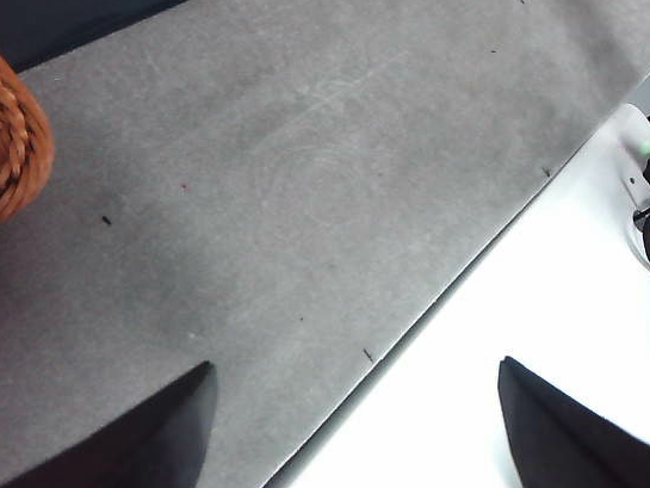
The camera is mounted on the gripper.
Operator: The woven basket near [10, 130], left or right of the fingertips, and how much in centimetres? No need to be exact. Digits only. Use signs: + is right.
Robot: -13
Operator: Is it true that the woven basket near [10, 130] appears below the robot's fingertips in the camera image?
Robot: no
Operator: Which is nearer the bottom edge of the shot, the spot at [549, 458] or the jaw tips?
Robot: the spot at [549, 458]
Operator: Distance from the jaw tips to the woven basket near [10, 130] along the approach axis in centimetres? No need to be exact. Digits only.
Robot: 10
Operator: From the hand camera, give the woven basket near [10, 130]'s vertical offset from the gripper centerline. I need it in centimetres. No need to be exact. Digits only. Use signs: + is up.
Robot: +4
